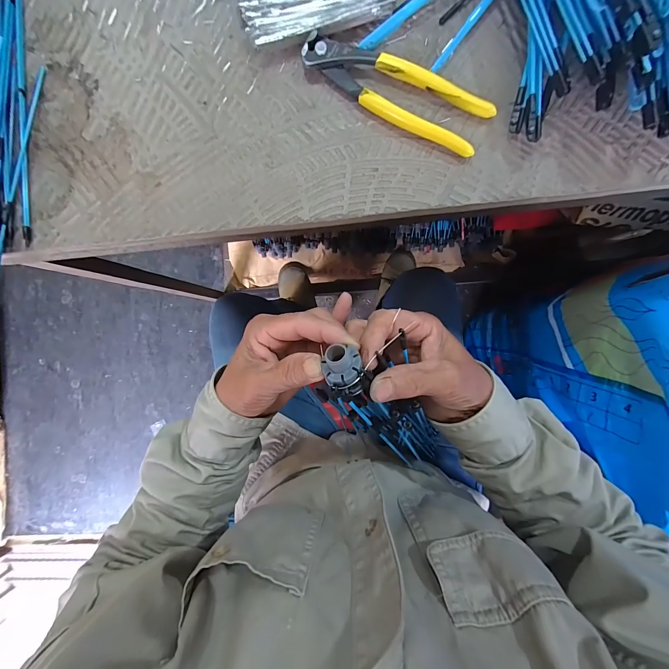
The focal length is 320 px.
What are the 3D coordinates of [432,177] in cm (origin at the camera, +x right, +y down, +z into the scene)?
(8.5, -13.5, 27.2)

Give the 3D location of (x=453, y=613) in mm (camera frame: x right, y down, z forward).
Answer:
(66, 154, 174)

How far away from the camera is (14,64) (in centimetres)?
29.5

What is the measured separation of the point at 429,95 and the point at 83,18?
330mm

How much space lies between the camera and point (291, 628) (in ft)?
0.544

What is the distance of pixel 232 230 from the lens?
0.290 m

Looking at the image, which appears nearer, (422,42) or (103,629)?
(103,629)

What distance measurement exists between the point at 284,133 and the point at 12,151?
25.8cm

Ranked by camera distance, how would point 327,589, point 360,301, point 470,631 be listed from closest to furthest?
point 470,631 → point 327,589 → point 360,301

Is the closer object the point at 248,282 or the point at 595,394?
the point at 595,394

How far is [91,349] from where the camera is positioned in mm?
1084

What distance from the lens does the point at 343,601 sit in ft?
0.596

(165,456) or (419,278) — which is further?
(419,278)

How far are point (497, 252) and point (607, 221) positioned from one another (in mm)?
345

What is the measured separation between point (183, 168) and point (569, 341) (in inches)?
23.38

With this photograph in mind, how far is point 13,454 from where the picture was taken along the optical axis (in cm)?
109.5

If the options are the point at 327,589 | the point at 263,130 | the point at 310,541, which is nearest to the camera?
the point at 327,589

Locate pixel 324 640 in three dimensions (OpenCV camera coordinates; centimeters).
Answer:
(-0.5, 15.3, 15.8)

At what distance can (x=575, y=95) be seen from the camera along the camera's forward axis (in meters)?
0.262

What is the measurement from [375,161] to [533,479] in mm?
291

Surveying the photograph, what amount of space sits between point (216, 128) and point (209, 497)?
325mm

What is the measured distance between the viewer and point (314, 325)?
20.4 cm

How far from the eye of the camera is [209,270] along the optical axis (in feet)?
3.452
